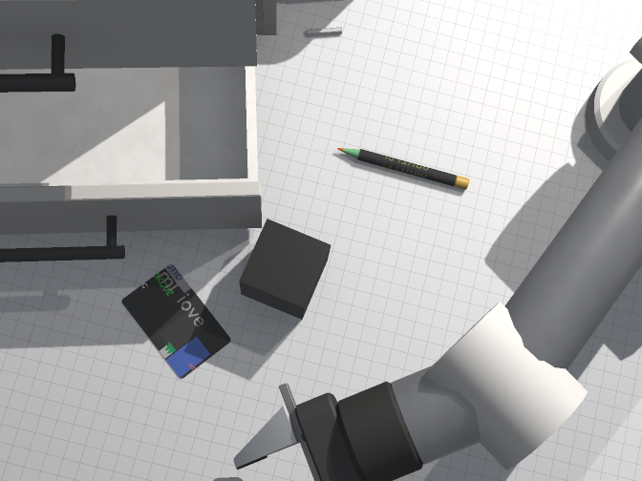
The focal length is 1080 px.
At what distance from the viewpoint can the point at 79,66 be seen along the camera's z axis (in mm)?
714

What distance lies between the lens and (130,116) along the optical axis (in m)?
0.95

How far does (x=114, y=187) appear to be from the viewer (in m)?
0.83

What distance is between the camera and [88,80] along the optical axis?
3.148 ft

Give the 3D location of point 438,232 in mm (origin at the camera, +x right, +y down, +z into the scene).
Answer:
(105, -7, 957)

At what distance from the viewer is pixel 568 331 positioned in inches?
28.11

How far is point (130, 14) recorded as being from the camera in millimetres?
642

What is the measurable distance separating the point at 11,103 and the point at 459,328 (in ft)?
1.43

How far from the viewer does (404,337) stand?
93.3 cm

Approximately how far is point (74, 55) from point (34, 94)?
27.4 centimetres

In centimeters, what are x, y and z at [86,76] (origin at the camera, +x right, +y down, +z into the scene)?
(-20.7, -14.4, 96.0)

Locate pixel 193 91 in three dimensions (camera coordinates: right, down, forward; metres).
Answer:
(-0.113, -0.132, 0.962)

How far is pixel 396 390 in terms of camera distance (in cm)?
72.5

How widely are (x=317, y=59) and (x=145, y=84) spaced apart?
0.16 metres

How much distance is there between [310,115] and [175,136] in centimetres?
12.3

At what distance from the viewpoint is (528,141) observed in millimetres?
981

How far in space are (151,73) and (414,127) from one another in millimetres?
240
